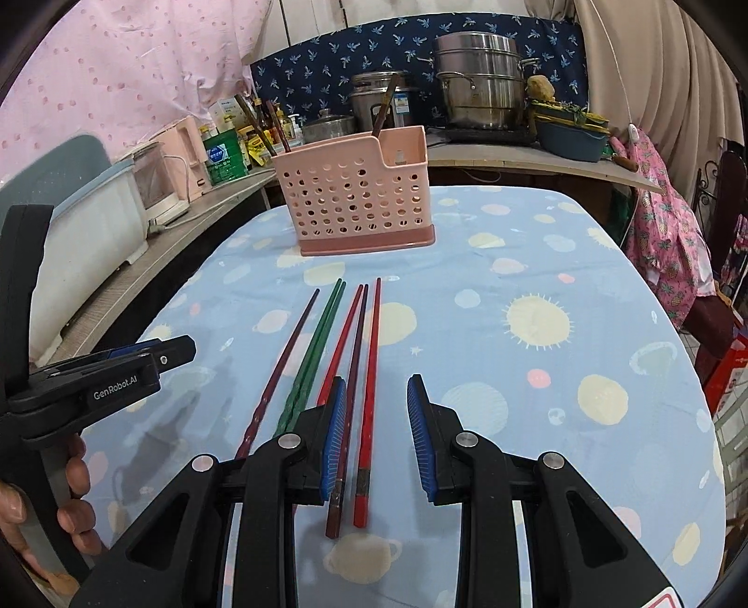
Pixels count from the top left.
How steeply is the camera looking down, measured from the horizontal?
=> 39°
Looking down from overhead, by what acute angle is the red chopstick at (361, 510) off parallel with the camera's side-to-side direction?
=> 83°
